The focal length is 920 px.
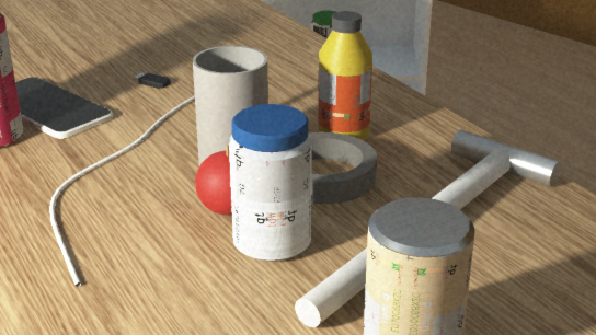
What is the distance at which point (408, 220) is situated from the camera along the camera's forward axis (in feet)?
2.10

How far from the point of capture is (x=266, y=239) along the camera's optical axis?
77.1cm

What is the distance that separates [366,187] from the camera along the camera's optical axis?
88.6cm

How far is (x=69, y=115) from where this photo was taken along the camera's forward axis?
1023 millimetres

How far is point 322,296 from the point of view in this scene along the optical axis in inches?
27.78

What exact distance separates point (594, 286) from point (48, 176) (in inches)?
20.70

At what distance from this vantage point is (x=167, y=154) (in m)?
0.96

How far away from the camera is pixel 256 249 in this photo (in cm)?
77.8

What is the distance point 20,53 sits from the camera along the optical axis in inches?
47.43

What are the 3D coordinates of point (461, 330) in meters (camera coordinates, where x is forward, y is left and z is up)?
(0.662, -0.119, -0.118)

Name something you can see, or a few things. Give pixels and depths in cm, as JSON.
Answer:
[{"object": "jar", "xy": [271, 182], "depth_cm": 74.4}, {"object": "can", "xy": [416, 284], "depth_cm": 62.0}]

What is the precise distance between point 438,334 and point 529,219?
9.65 inches

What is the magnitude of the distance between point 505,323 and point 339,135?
30.4 cm

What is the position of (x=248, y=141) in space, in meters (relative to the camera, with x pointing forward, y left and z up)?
(0.735, 0.040, 0.020)
